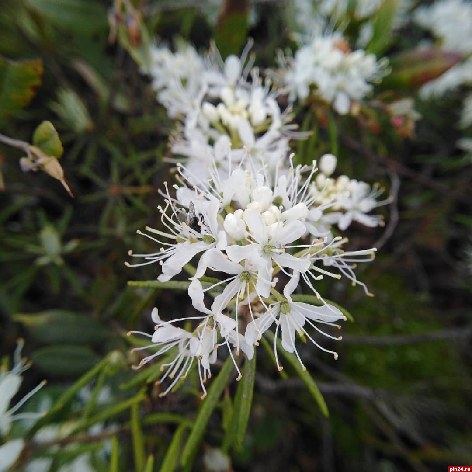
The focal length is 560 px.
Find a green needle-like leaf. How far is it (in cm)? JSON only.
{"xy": [207, 410], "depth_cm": 8.2}
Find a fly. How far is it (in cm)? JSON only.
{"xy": [192, 218], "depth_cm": 7.8}
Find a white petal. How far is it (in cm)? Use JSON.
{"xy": [317, 311], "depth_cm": 7.6}
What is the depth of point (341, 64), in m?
0.11
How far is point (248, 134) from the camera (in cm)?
9.2
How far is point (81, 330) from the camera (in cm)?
11.9
